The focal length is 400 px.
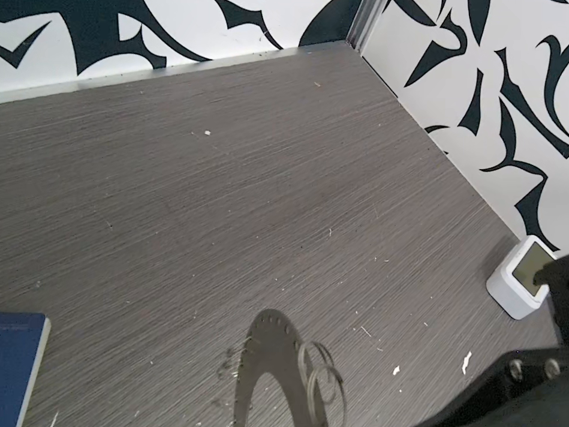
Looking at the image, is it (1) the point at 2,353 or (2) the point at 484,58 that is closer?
(1) the point at 2,353

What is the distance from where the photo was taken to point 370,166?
25.87 inches

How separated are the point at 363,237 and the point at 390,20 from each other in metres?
0.486

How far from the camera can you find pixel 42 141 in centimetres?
51.4

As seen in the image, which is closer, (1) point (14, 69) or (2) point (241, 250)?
(2) point (241, 250)

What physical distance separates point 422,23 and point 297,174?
41.8cm

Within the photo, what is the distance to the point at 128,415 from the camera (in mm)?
381

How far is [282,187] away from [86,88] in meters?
0.270

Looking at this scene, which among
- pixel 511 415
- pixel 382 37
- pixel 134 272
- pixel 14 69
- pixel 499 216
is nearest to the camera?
pixel 511 415

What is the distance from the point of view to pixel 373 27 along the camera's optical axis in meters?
0.852

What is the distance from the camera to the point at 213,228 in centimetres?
51.0

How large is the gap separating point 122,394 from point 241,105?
0.405m

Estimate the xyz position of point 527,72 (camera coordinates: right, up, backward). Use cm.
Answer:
(41.9, 22.8, -63.3)

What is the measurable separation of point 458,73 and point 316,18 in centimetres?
28.9

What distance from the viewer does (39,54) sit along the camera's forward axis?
1.812 feet

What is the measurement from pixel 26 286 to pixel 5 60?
0.865ft

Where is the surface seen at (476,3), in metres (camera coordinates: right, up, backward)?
(0.340, 0.346, -0.670)

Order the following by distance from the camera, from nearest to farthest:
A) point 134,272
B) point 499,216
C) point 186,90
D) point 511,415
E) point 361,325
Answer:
point 511,415 → point 134,272 → point 361,325 → point 186,90 → point 499,216

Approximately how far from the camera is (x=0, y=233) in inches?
17.54

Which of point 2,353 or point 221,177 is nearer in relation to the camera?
point 2,353

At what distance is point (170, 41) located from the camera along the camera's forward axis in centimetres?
63.8

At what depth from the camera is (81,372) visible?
1.288 feet

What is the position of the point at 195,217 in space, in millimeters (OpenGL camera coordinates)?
(-99, -6, -510)
